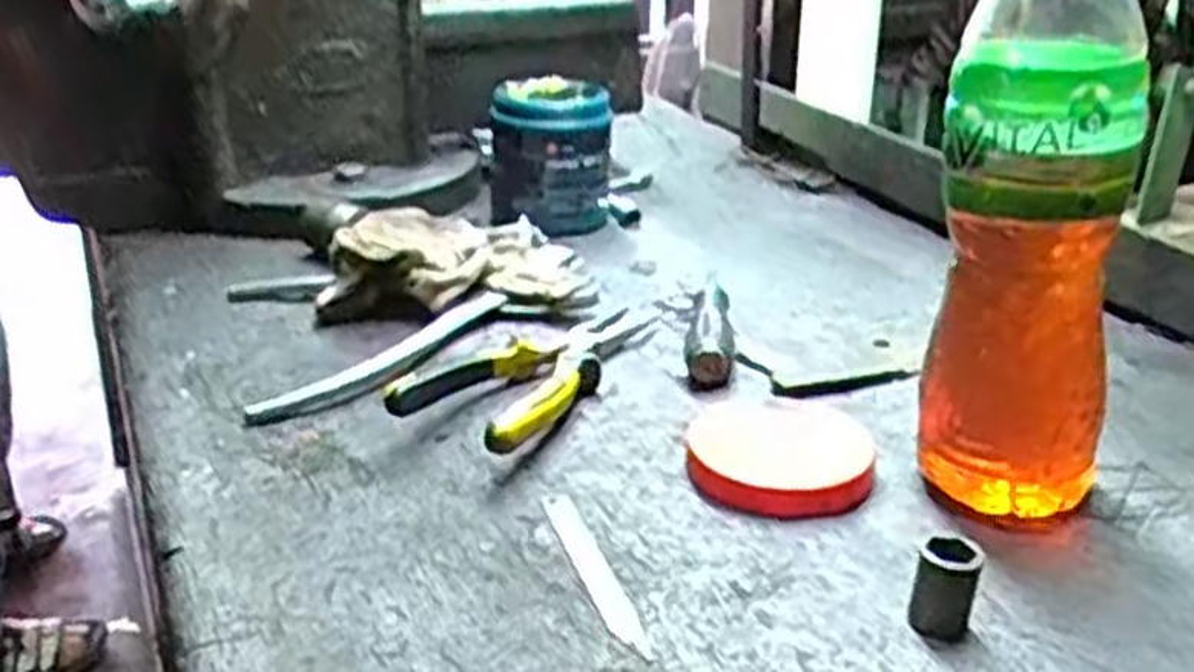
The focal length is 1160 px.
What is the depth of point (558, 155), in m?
0.83
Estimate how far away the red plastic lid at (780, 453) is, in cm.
56.5
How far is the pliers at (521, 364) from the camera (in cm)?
65.3
